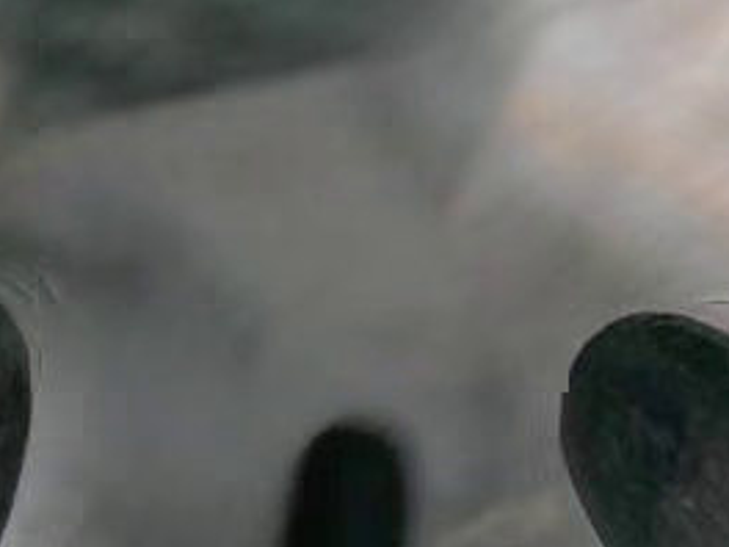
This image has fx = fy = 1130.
**Tell me how far into the scene pixel 95,526 sits, measured from the camera. Answer in inches. Roughly is fine.**
24

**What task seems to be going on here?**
Unclear, the view is too blurry

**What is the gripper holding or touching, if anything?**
The gripper doesn't appear to be holding anything that can be seen.

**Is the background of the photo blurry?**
Yes, it's very blurry

